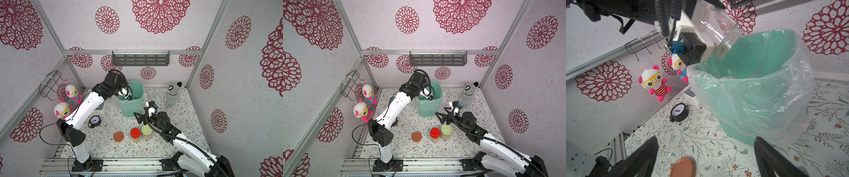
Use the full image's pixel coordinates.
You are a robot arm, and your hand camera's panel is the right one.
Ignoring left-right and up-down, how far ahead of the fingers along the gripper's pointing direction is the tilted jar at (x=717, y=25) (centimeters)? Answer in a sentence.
The remaining forward travel before the fingers are even with the tilted jar at (x=717, y=25) is 15.3 cm.
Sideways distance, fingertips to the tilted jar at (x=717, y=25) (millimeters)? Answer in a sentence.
The horizontal offset in the image from the tool tip to the tilted jar at (x=717, y=25) is 19 mm to the right.
